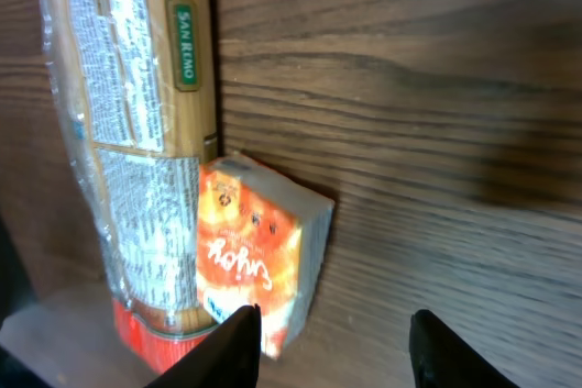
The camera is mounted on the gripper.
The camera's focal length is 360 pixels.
<question>distance left right from fingers to the small orange packet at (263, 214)? Report lengths in metres. No need to be exact.</question>
<answer>Left 0.03 m.</answer>
<question>Along the gripper's pointing direction, would the small orange packet lie beyond a 0.1 m advance?</question>
<answer>No.</answer>
